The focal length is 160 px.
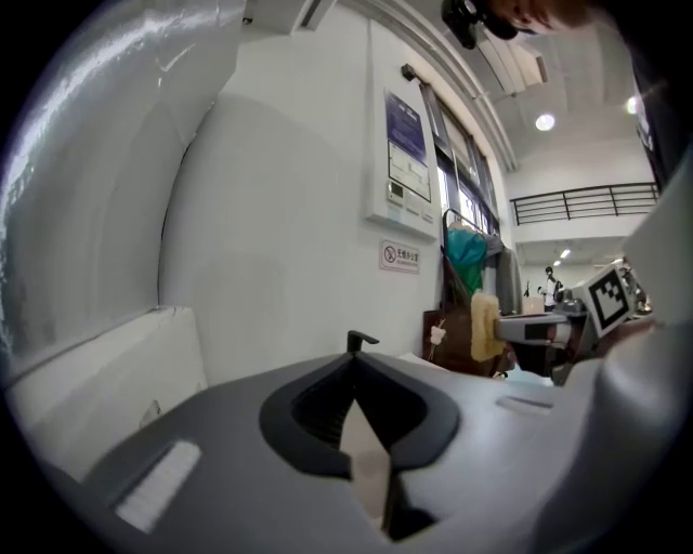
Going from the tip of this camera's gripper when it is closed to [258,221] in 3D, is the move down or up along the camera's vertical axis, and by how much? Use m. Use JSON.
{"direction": "up", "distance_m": 0.195}

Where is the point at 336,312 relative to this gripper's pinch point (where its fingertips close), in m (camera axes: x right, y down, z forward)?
(-0.045, 0.059, 0.390)

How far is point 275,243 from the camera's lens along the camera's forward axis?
0.41m

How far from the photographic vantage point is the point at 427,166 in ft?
2.37

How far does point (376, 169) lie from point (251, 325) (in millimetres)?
649

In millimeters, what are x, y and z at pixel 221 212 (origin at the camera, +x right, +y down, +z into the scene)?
(-309, -156, 328)

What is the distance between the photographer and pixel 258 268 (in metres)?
0.38

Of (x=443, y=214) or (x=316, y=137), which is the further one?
(x=443, y=214)

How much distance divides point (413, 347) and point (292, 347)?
1.818ft

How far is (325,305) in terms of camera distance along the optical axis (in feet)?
1.58

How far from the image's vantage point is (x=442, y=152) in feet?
4.44

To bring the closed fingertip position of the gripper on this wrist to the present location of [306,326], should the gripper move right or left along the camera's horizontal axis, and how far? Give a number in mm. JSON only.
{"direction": "left", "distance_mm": 125}

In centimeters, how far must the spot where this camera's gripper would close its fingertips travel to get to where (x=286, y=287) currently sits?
35.6

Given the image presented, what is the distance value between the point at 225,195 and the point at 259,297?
0.898ft

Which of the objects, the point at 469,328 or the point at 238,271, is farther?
the point at 469,328

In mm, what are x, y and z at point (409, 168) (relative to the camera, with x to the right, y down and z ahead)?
(280, -491, 641)

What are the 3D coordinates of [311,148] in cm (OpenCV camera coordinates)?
(-12.0, -41.6, 44.9)

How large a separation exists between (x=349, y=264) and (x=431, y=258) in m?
0.48

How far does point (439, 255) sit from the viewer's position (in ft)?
2.57

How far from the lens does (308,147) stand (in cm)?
44.3

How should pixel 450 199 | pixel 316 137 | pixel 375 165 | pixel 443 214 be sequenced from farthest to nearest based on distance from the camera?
pixel 450 199 → pixel 443 214 → pixel 375 165 → pixel 316 137

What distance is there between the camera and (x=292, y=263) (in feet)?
1.41

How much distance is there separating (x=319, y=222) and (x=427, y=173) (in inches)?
26.01

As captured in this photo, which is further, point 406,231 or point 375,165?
point 406,231

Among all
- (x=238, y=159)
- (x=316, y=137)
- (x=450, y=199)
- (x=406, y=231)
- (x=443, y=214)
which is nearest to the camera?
(x=238, y=159)

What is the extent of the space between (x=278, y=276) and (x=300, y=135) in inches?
18.12

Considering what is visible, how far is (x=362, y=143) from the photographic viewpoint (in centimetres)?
55.8
